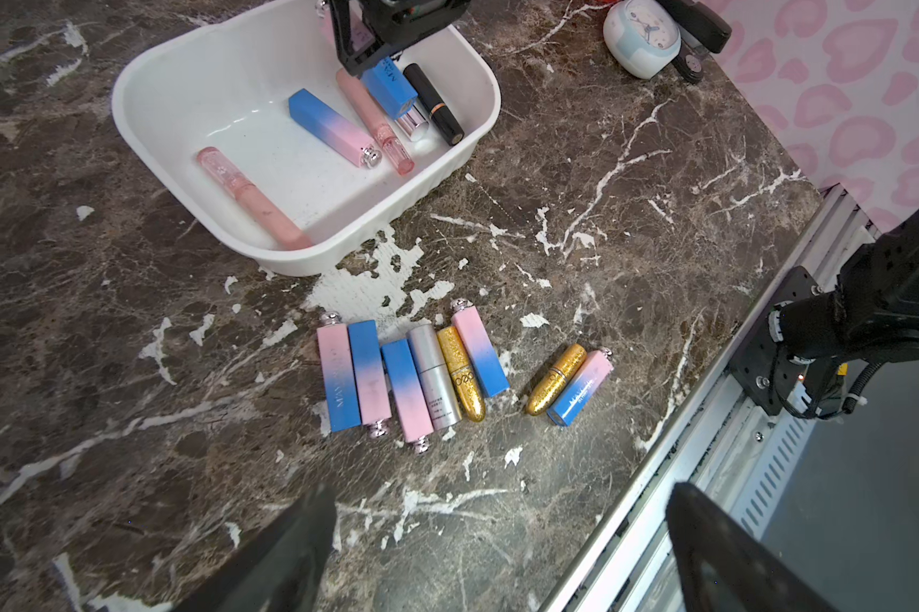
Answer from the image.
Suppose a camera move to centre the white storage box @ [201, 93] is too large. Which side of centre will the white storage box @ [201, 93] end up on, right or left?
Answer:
Right
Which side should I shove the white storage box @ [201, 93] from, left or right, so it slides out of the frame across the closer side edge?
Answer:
Right
